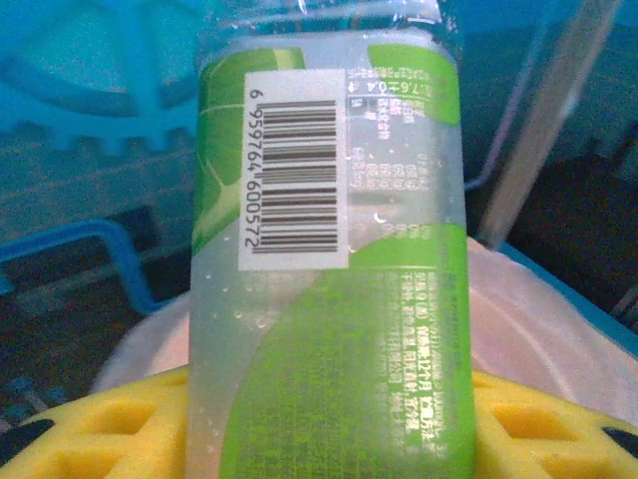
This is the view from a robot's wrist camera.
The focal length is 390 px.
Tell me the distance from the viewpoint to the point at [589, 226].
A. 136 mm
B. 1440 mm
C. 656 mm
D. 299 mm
C. 656 mm
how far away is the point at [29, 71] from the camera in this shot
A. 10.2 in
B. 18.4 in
A. 10.2 in
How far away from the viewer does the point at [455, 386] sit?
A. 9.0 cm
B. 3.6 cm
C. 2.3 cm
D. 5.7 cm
D. 5.7 cm
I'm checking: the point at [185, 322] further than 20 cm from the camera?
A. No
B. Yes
B. Yes
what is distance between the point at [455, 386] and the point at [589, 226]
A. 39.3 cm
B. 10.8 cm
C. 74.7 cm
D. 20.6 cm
C. 74.7 cm
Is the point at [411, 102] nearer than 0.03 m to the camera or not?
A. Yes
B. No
B. No
